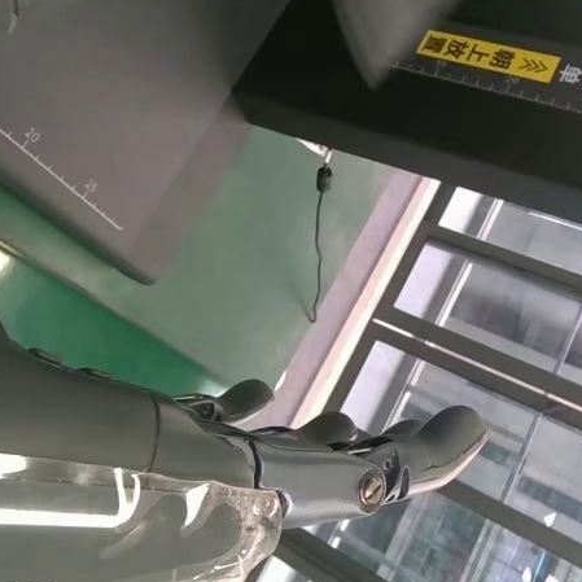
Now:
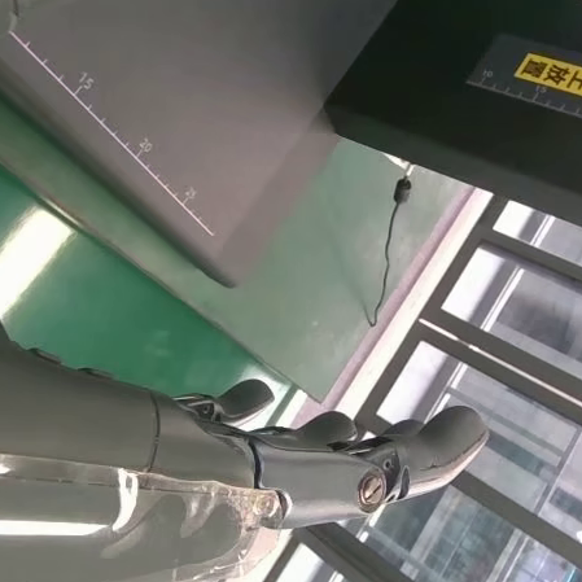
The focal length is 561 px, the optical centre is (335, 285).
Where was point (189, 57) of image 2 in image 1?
[75, 43]
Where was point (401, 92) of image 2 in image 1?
[307, 76]
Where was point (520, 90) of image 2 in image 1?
[422, 65]
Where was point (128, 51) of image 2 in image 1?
[3, 35]
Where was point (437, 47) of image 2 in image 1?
[341, 30]
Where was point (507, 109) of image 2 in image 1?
[411, 86]
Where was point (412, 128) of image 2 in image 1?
[320, 111]
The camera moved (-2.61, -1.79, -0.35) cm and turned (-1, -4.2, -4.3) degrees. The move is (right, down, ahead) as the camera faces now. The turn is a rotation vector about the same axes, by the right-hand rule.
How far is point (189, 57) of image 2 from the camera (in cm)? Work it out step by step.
Match in image 1: (75, 43)
Lens distortion: small
Without the rotation = (75, 43) rotated by (1, 4.2, 4.3) degrees = (140, 22)
Shift in x = 140 - 189 = -49 px
Pixels from centre = 140 - 335 = -195 px
Depth = (focal length × move right - pixels from centre × move ahead) / shift = (561 × (-2.61) - (-195) × (-0.35)) / (-49) = (-1464.21 - 68.25) / (-49) = -1532.46 / (-49) = 31.3 cm
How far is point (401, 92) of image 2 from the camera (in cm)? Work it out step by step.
Match in image 1: (307, 76)
Lens distortion: small
Without the rotation = (307, 76) rotated by (1, 4.2, 4.3) degrees = (364, 65)
Shift in x = 364 - 401 = -37 px
Pixels from centre = 364 - 335 = 29 px
Depth = (focal length × move right - pixels from centre × move ahead) / shift = (561 × (-2.61) - 29 × (-0.35)) / (-37) = (-1464.21 - (-10.15)) / (-37) = -1454.06 / (-37) = 39.3 cm
